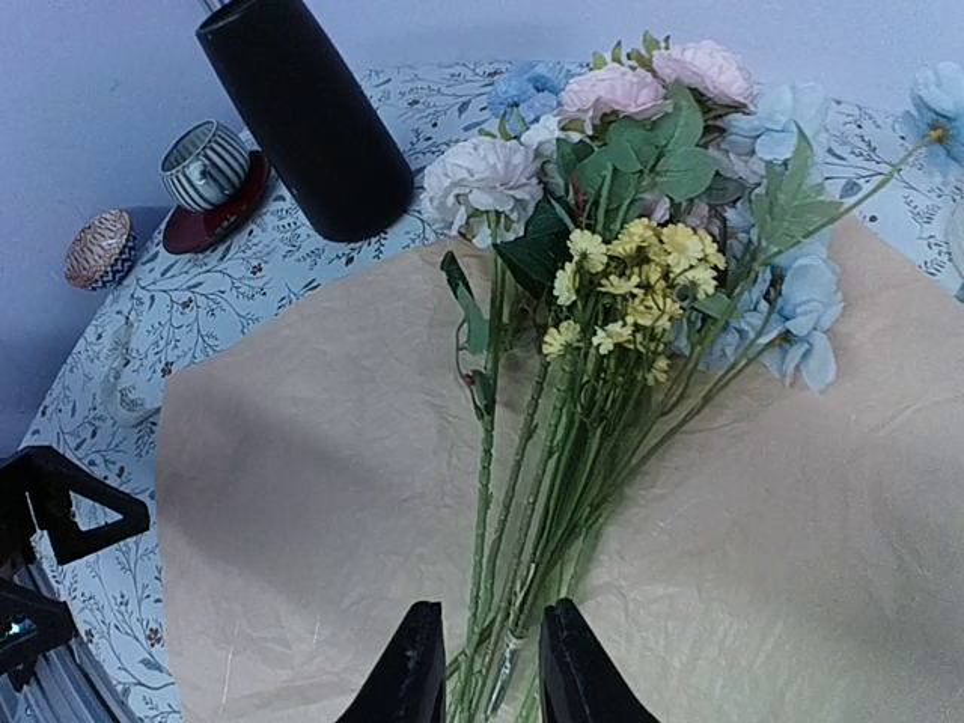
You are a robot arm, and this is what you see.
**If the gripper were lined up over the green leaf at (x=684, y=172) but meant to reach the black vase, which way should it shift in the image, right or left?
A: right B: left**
B

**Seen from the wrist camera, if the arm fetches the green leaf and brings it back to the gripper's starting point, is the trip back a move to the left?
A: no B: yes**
B

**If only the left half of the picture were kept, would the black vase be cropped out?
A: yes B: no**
B

